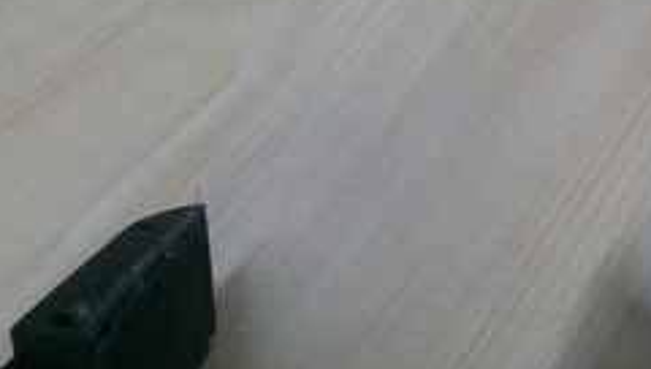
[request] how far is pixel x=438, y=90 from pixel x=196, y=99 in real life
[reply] 0.051 m.
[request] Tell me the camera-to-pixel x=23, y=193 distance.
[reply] 0.121 m.
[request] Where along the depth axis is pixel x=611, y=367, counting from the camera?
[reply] 0.095 m.
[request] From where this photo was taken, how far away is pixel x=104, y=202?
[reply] 0.119 m.
